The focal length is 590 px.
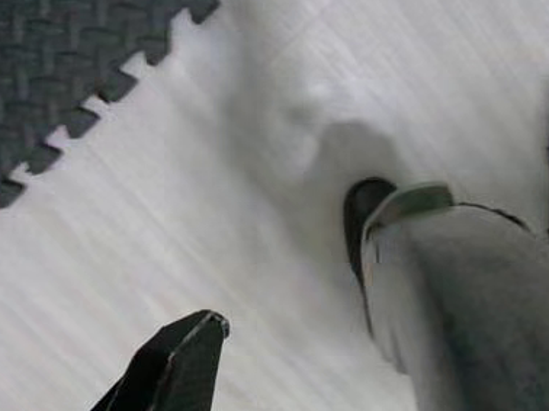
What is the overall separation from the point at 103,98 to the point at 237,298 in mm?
234

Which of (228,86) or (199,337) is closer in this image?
(199,337)

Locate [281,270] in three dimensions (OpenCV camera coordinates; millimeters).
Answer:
(8, 69, 621)

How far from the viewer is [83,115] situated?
0.573 m

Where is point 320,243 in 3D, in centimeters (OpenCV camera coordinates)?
(4.8, 3.9, 60.6)

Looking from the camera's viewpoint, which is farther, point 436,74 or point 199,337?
point 436,74

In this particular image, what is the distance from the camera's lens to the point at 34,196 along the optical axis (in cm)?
61.7

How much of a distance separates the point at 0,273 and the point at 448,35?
1.669ft

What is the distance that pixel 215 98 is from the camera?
0.592 metres

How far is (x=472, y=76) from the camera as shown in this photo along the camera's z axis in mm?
587

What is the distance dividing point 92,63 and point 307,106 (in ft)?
0.655

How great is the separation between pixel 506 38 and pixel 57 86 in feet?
1.409

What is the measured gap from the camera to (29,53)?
56.4cm

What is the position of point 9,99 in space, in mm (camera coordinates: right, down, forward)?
(-234, -94, 571)

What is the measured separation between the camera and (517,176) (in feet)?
1.974

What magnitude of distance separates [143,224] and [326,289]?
0.196m

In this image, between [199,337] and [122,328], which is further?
[122,328]

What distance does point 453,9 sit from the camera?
57.8 centimetres

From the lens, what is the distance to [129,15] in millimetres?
563

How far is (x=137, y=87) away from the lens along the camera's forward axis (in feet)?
1.950

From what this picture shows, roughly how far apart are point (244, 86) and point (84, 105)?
148mm
